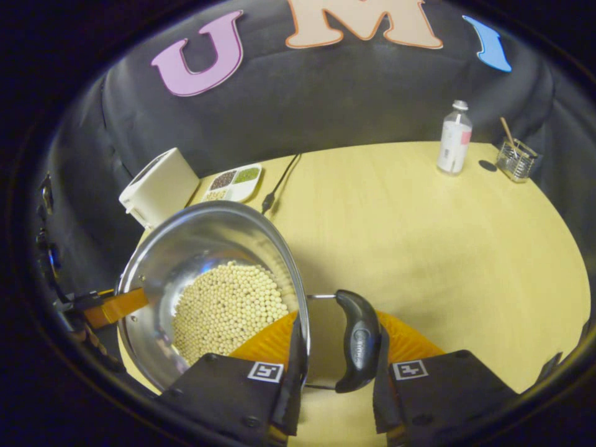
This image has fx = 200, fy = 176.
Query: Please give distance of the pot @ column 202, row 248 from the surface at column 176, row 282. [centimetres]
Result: 8.0
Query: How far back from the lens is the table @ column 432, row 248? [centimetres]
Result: 25.5
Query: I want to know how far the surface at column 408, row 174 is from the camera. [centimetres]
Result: 37.7
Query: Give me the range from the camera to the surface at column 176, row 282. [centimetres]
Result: 24.5
